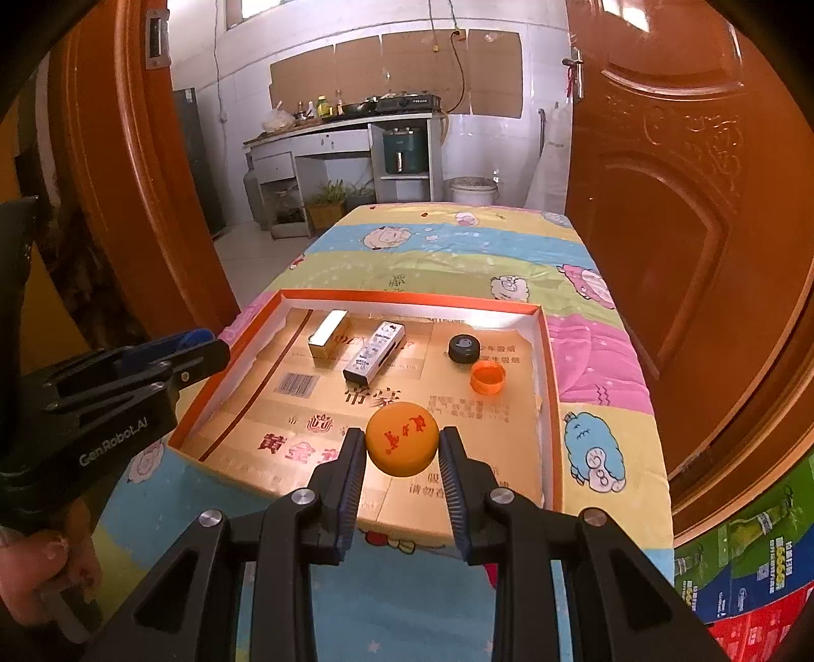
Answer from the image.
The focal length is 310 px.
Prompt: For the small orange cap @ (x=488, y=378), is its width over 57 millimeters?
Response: no

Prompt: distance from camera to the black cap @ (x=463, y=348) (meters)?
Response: I'd estimate 0.283 meters.

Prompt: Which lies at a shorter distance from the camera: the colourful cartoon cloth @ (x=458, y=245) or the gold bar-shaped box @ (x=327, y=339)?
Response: The closer one is the gold bar-shaped box.

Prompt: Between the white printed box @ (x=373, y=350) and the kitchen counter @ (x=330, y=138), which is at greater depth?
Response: Probably the kitchen counter.

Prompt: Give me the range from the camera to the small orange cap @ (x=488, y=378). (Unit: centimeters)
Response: The depth is 26.4 centimeters.

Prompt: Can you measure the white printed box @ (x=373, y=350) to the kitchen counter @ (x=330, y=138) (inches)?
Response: Estimated: 66.7 inches.

